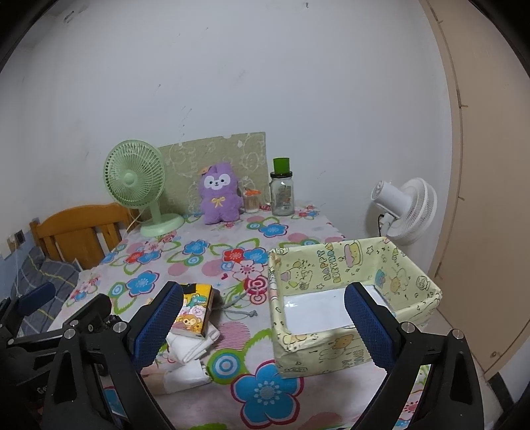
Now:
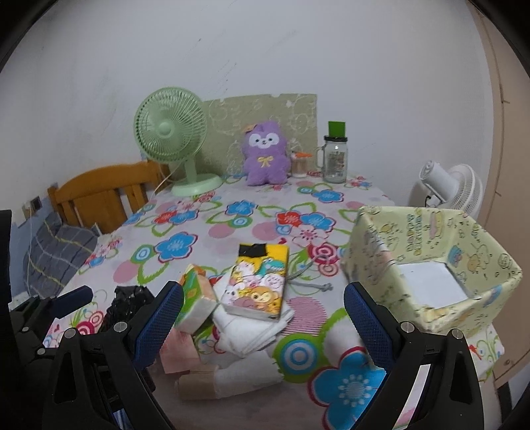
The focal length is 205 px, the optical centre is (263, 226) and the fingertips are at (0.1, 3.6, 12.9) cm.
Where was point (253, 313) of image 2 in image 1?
[186, 332]
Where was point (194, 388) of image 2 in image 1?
[152, 386]
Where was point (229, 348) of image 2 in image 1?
[175, 358]
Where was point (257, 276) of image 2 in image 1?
[188, 307]
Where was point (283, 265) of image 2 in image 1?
[206, 299]
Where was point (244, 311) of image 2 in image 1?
[180, 331]
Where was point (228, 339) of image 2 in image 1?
[173, 351]
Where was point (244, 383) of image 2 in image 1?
[184, 382]
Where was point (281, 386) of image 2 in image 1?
[210, 386]
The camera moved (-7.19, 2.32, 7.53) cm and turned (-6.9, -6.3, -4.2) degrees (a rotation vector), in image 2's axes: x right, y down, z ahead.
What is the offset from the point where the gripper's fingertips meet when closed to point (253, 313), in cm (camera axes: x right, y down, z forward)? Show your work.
In image 1: (186, 332)
Lens distortion: too large to triangulate
Depth by eye ~ 16.7 cm
Right of the camera ~ -0.8 cm
Down from the camera ~ 7.5 cm
Offset = (right, down, depth) - fingertips = (-0.8, 7.5, 16.7) - (0.1, 3.6, 12.9) = (-0.9, 3.9, 3.8) cm
Would the fingertips close on that exact spot? no
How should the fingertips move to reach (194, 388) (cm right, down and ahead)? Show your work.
In image 1: (152, 386)
Lens distortion: too large to triangulate
Depth by eye ~ 13.1 cm
Right of the camera ~ -6.1 cm
Down from the camera ~ 14.3 cm
Offset = (right, down, depth) - fingertips = (-6.1, 14.3, 13.1) - (0.1, 3.6, 12.9) = (-6.2, 10.7, 0.2) cm
Would the fingertips close on that exact spot? no
